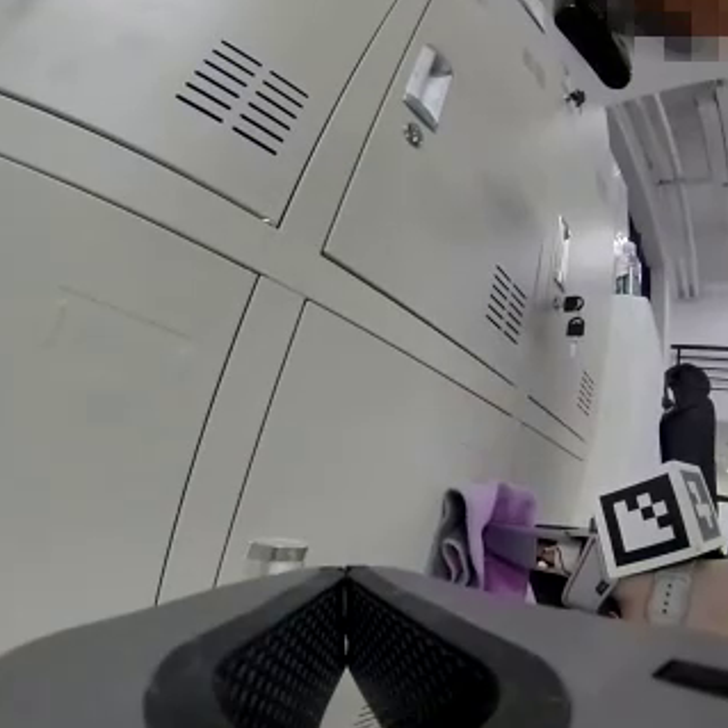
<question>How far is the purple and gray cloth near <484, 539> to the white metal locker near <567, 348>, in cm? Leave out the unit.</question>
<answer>30.2</answer>
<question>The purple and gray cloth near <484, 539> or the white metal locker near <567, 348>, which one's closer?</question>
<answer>purple and gray cloth</answer>
